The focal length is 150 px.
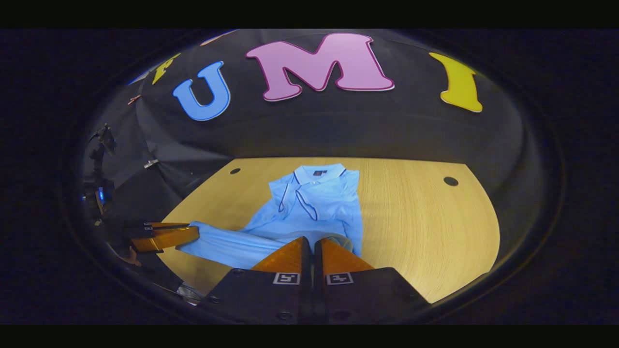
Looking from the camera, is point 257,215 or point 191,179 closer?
point 257,215

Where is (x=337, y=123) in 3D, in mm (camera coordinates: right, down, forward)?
(89, -226, 429)

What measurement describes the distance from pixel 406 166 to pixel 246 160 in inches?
29.52

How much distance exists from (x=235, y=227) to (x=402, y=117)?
2.073ft

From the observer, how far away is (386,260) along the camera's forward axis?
0.745 feet

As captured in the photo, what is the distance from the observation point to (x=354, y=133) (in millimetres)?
443

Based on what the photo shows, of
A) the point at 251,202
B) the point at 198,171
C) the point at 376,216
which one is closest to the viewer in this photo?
the point at 376,216

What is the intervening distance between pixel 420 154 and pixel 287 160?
558mm

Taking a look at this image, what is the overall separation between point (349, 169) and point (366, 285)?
483 millimetres

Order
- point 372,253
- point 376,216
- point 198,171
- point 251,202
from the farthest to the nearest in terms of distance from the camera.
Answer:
point 198,171, point 251,202, point 376,216, point 372,253

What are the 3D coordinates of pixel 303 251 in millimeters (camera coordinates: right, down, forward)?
(-6, 64, 114)

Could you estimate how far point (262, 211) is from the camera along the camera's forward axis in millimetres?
404

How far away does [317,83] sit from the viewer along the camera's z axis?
0.307m

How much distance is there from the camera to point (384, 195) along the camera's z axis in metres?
0.382

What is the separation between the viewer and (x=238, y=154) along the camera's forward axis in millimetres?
703

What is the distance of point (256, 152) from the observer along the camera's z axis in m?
0.660

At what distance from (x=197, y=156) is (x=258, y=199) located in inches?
21.00

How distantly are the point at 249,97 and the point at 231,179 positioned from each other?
413 mm

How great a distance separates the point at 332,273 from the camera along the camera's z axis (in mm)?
77

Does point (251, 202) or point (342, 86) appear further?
point (251, 202)

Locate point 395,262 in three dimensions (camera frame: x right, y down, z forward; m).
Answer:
(0.175, 0.178, 0.215)

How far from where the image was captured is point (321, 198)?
0.407 meters

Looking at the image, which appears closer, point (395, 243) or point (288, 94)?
point (395, 243)
